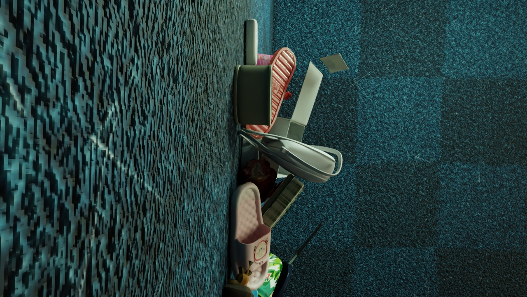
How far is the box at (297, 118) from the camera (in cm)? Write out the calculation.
Edge pixels: (262, 53), (283, 177)
Actual size parallel to the image plane ≈ 35.0 cm
Size in pixels = sqrt((283 - 262)^2 + (177 - 53)^2) = 126 px
Focal length ≈ 380 px
Depth = focal length * actual size / size in pixels = 380 * 35.0 / 126 = 105.6 cm
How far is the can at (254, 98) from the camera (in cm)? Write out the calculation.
Edge pixels: (252, 65), (252, 124)
Actual size parallel to the image plane ≈ 12.4 cm
Size in pixels = 124 - 65 = 59 px
Depth = focal length * actual size / size in pixels = 380 * 12.4 / 59 = 79.9 cm
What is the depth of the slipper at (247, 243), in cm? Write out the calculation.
Edge pixels: (251, 182), (251, 290)
Actual size parallel to the image plane ≈ 22.1 cm
Size in pixels = 290 - 182 = 108 px
Depth = focal length * actual size / size in pixels = 380 * 22.1 / 108 = 77.8 cm
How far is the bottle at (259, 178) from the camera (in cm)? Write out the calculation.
Edge pixels: (246, 163), (274, 189)
Actual size parallel to the image plane ≈ 9.3 cm
Size in pixels = sqrt((274 - 246)^2 + (189 - 163)^2) = 38 px
Depth = focal length * actual size / size in pixels = 380 * 9.3 / 38 = 93.0 cm
